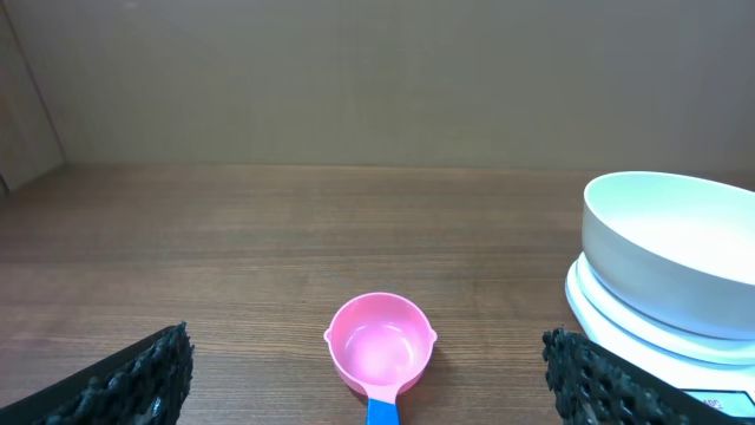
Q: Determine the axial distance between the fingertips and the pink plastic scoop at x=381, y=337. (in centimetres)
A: 15.7 cm
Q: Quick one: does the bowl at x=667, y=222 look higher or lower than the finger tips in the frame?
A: higher
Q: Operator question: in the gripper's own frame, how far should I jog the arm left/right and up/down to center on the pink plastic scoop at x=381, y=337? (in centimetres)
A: right 0.3 cm, down 14.7 cm
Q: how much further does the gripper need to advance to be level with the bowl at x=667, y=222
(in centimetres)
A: 24.5 cm
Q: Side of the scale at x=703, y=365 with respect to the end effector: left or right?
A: right
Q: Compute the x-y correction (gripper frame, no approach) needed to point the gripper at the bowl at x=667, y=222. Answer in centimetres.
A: right 27.1 cm, down 9.1 cm
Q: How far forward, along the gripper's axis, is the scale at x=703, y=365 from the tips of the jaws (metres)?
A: 0.120 m
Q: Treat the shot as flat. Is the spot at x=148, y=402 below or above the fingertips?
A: below
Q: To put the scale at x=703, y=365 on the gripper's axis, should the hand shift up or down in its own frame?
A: down
